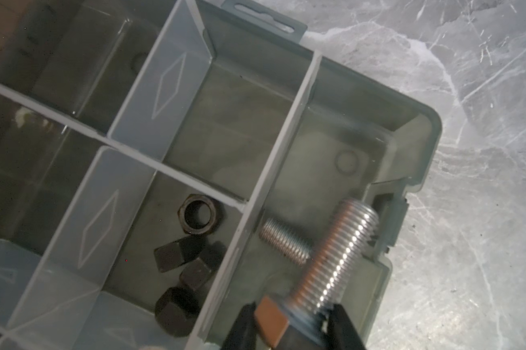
2.1 inches forward along the gripper axis — would that still leave it short of the black hex nut located at [204, 266]? Return a boolean.
Answer: false
Please say if the black hex nut located at [204, 266] is on the left or right of the tool.
Answer: left
